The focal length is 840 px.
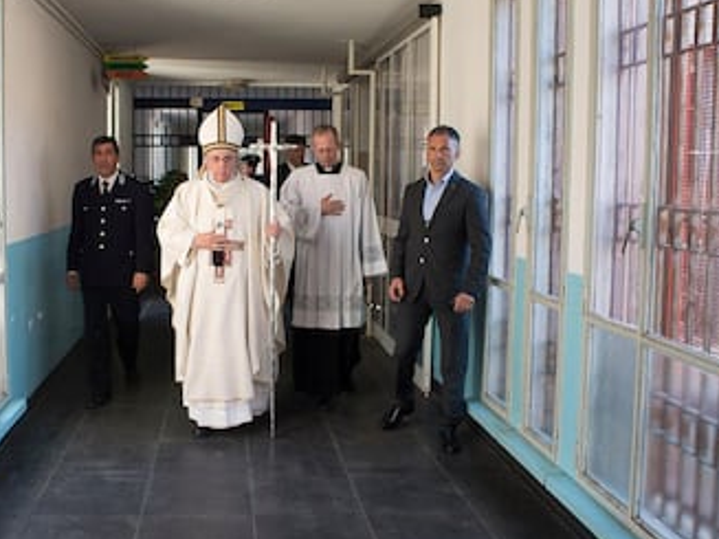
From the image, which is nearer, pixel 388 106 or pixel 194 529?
pixel 194 529

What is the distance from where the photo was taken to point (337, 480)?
148 inches

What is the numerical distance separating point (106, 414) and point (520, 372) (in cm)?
224

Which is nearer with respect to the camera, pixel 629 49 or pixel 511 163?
pixel 629 49

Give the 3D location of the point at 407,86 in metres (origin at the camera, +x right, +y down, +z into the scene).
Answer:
(0.34, -1.30, 6.00)

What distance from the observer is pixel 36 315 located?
4933 millimetres

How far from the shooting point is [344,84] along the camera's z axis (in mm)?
8235

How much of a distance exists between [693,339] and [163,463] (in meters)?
2.34

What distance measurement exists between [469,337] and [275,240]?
3.64ft

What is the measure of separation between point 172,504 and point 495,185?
7.57 feet

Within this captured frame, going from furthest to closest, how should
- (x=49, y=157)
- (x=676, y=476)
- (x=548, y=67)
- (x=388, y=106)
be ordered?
(x=388, y=106), (x=49, y=157), (x=548, y=67), (x=676, y=476)

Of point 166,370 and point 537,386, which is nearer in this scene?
point 537,386

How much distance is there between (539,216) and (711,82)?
1363 millimetres

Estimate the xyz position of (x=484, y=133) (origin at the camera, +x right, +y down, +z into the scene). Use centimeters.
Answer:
(66, -73, 454)

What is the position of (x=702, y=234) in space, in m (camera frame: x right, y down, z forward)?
(1.05, -0.11, 2.75)

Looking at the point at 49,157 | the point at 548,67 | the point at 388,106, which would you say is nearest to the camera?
the point at 548,67

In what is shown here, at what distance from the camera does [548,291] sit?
12.8ft

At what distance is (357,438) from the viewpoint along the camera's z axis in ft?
14.3

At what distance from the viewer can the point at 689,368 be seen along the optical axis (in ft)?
9.26

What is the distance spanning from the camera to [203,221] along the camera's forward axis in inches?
173

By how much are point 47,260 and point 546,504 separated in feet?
11.1

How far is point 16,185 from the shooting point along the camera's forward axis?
4.46 metres

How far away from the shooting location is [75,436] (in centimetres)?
417
